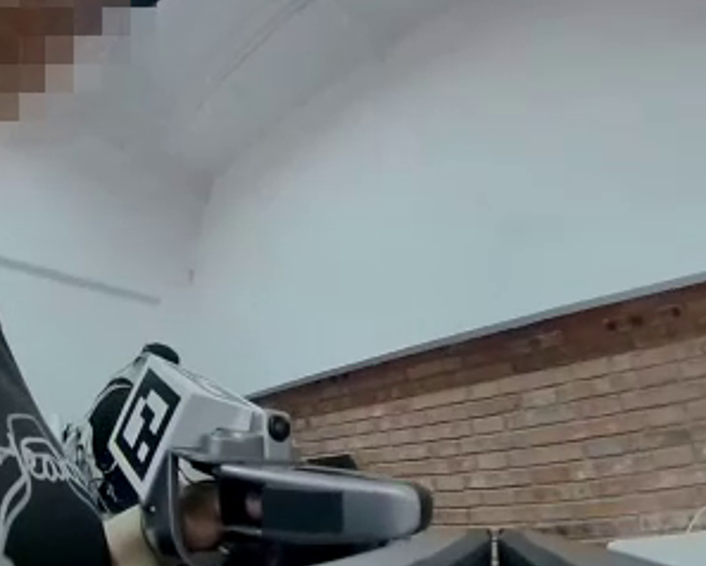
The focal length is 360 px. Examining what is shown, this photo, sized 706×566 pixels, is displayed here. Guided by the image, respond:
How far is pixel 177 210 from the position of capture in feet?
9.188

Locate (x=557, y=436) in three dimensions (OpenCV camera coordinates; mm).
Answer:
(574, 442, 855)

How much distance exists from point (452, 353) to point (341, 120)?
1370 millimetres

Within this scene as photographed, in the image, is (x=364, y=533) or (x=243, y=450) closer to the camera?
(x=364, y=533)

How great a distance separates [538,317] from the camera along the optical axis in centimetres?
91.5

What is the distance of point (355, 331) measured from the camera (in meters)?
1.360

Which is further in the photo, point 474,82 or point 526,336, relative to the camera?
point 474,82

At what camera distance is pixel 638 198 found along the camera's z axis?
781 millimetres

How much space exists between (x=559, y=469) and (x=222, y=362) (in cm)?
178.2

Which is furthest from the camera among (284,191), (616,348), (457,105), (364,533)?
(284,191)

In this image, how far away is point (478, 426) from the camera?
104.4 cm

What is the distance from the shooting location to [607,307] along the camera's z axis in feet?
2.855

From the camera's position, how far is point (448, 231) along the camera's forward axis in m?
1.199

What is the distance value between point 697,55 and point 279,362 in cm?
199.9

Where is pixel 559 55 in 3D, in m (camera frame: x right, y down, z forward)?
(0.681, -0.894, 1.124)

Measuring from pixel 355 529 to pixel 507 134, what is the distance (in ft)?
4.302

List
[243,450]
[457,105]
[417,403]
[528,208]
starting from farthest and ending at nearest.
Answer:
1. [457,105]
2. [417,403]
3. [528,208]
4. [243,450]

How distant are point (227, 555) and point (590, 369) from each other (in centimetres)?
101.1

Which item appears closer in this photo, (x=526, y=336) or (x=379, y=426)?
(x=526, y=336)

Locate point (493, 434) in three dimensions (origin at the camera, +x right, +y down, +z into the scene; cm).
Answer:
(42.2, 47.5, 100.2)

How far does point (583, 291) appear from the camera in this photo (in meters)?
0.816

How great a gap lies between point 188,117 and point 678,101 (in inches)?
109.37

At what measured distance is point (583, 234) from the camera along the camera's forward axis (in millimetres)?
865
